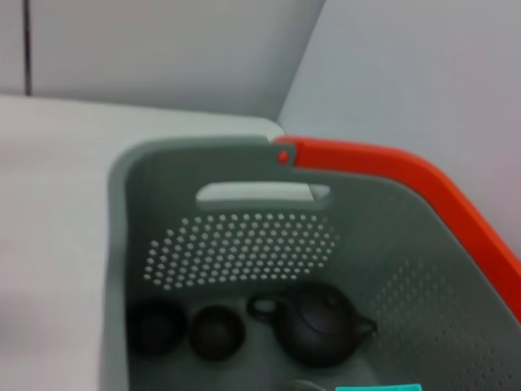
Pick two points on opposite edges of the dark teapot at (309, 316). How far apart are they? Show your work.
Physical size ≈ 7.6 cm
Opposite edges: (285, 292), (348, 355)
Size in pixels = √((348 − 285)² + (355 − 292)²) = 89 px
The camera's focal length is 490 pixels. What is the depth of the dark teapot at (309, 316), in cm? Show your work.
Distance = focal length × physical size ÷ size in pixels = 490 × 7.6 ÷ 89 = 41.8 cm
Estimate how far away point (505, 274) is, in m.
0.329
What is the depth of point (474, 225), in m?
0.346
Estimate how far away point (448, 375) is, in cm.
37.3
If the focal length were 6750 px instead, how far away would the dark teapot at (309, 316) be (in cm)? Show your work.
Distance = focal length × physical size ÷ size in pixels = 6750 × 7.6 ÷ 89 = 576.4 cm
